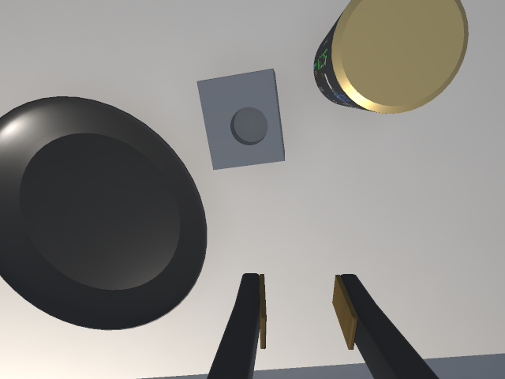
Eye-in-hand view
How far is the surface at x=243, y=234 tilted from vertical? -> 90°.
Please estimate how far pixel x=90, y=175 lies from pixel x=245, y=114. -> 174 millimetres.
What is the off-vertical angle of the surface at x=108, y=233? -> 90°.
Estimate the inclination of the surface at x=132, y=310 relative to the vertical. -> 56°.
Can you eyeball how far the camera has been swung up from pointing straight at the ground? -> 18°.
